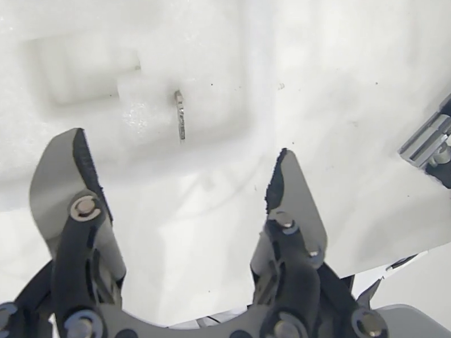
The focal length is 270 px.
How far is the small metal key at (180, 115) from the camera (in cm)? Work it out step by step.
Real size ~ 3.8 cm
Endpoints: (177, 90), (184, 140)
Size in pixels = sqrt((184 - 177)**2 + (140 - 90)**2) = 50 px
Distance = focal length * real size / size in pixels = 270 * 3.8 / 50 = 20.5 cm
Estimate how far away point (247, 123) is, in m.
0.205
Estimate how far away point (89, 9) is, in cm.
14.5
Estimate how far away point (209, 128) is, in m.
0.203
